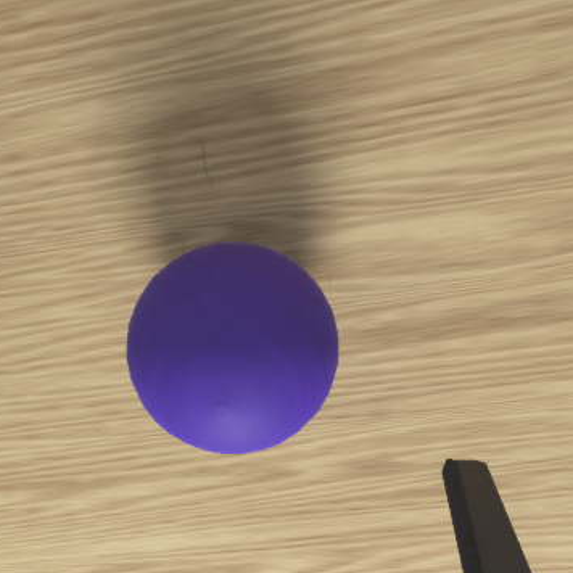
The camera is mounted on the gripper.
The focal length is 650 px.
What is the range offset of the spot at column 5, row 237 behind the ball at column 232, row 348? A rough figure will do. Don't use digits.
Five centimetres

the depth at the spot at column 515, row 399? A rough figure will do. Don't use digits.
Twenty-five centimetres

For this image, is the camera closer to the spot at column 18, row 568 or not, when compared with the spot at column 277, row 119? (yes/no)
No

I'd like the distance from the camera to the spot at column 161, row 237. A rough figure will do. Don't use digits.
Twenty-two centimetres

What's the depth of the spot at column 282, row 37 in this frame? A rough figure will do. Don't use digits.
Twenty centimetres

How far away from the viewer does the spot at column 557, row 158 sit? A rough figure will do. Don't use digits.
Twenty-one centimetres

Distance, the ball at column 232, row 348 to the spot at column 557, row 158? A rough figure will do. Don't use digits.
Twelve centimetres

